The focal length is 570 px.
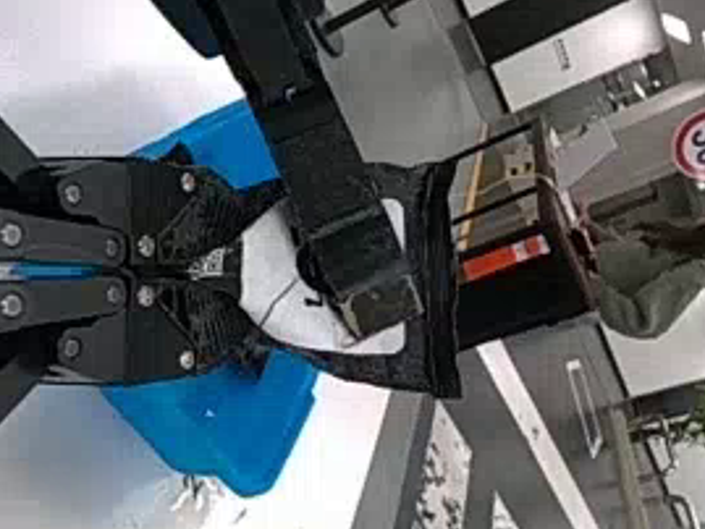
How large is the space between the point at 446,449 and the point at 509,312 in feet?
3.545

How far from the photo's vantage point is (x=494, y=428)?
11.264 feet

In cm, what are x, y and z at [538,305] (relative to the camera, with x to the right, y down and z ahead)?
(64.0, 14.0, 188.6)

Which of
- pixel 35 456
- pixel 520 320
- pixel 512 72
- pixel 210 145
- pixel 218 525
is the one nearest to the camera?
pixel 35 456

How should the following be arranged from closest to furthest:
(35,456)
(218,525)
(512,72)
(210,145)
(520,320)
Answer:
(35,456)
(218,525)
(210,145)
(520,320)
(512,72)

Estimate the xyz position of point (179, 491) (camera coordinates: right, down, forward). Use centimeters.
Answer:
(-12.6, 16.8, 44.2)

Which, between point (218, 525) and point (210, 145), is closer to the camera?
point (218, 525)

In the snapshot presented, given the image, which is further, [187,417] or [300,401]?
[300,401]

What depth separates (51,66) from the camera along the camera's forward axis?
0.471m

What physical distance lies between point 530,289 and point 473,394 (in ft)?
5.195

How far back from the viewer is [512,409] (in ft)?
12.792

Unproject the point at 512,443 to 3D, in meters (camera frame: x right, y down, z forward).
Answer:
(1.051, 1.181, 3.615)

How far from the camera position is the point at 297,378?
506 mm

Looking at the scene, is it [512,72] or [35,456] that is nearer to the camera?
[35,456]

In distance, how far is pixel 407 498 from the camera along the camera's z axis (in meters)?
2.230

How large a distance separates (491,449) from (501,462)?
0.485 ft

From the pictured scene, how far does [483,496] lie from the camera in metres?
2.885

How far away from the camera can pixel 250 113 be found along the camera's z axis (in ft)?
1.791

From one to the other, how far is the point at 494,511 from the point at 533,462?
3.643 ft

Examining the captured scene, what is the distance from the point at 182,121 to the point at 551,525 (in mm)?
3928

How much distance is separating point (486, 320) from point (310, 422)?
1.488 metres

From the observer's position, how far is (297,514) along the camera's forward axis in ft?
1.776

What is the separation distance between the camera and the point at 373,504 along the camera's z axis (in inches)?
79.61
